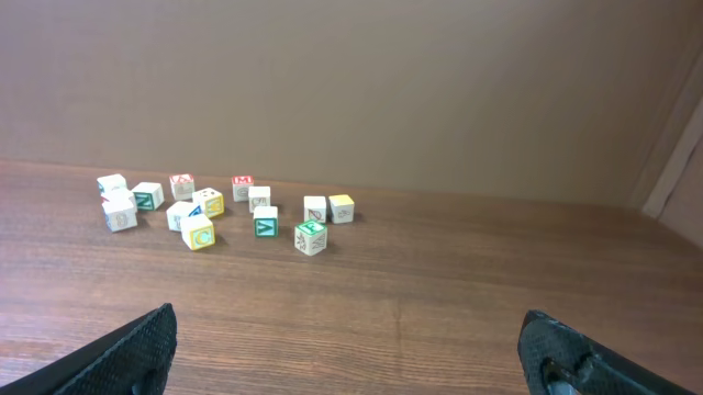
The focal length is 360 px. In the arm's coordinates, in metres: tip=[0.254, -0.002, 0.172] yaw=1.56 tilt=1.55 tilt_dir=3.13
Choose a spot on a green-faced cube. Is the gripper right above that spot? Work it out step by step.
Green-faced cube: pixel (265, 212)
Going straight down, the gripper lands: below the picture
Error right in the picture ≈ -0.099 m
Error up in the picture ≈ 0.343 m
Picture right, in the arm's axes = (cos(yaw), sin(yaw)) = (cos(1.56), sin(1.56)) = (0.011, 1.000)
Picture up, in the arm's axes = (-sin(yaw), cos(yaw)) = (-1.000, 0.011)
Move = error right × picture right + error up × picture up = -0.099 × (0.011, 1.000) + 0.343 × (-1.000, 0.011) = (-0.344, -0.095) m
New position = tip + move = (0.254, -0.002) + (-0.344, -0.095) = (-0.090, -0.097) m
Length of the move = √((-0.344)² + (-0.095)²) = 0.357 m
Lined up (within 0.02 m)? 0.357 ≥ 0.02, so no
